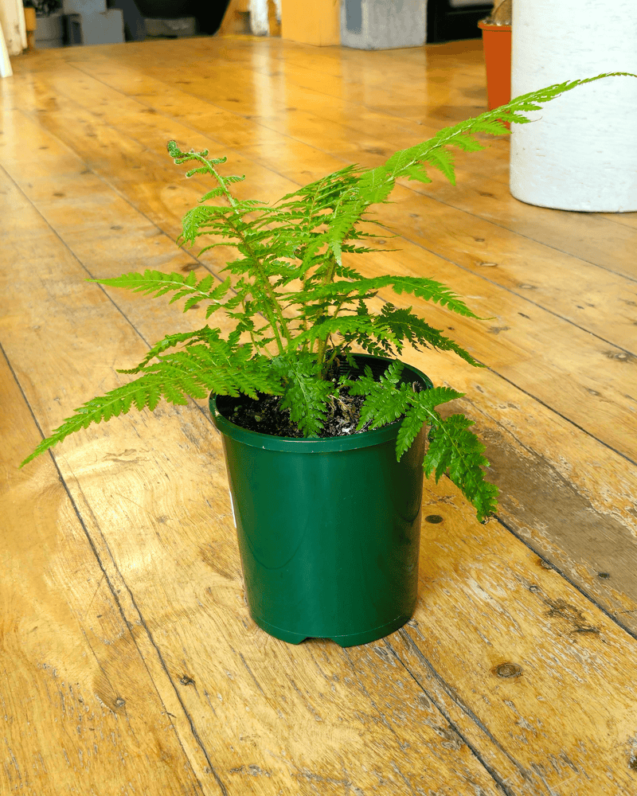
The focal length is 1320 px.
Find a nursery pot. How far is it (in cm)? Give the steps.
Pixel: (326, 526)
Edges: (345, 645), (355, 357)
Span in the image = √((355 - 345)² + (645 - 357)²) = 288 px
Physical span ≈ 19.0 cm
Distance = focal length × physical span / span in the image = 1320 × 19.0 / 288 = 87.1 cm
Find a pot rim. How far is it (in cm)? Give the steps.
Pixel: (314, 441)
Edges: (222, 433), (432, 385)
Span in the image = √((432 - 222)² + (433 - 385)²) = 215 px
Physical span ≈ 13.5 cm
Distance = focal length × physical span / span in the image = 1320 × 13.5 / 215 = 82.9 cm
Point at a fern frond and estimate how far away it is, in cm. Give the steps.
Pixel: (173, 388)
Edges: (20, 465), (268, 360)
Span in the image = √((268 - 20)² + (465 - 360)²) = 269 px
Physical span ≈ 16.3 cm
Distance = focal length × physical span / span in the image = 1320 × 16.3 / 269 = 80.0 cm
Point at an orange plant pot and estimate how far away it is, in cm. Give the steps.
Pixel: (497, 63)
Edges: (495, 25), (507, 126)
Span in the image = √((507 - 495)² + (126 - 25)²) = 102 px
Physical span ≈ 18.6 cm
Distance = focal length × physical span / span in the image = 1320 × 18.6 / 102 = 240.7 cm
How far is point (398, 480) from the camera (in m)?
0.863
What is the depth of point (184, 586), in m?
0.975
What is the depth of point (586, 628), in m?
0.906
